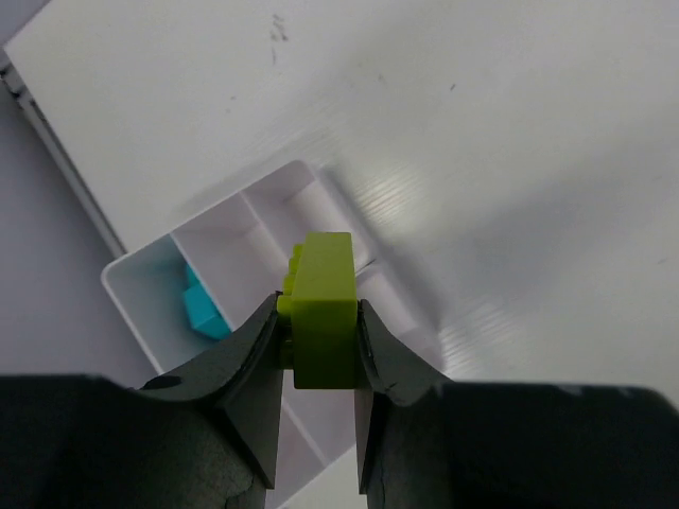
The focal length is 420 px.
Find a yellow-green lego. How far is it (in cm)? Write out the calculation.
Location: (319, 304)
Edges: (277, 310), (357, 310)
Size in pixels = 357 − 277 = 80 px
True size ≈ 2.4 cm
Depth = focal length × true size ÷ size in pixels = 420 × 2.4 ÷ 80 = 12.6 cm
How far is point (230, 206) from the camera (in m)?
0.308
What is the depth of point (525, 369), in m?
0.352
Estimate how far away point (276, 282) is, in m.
0.382
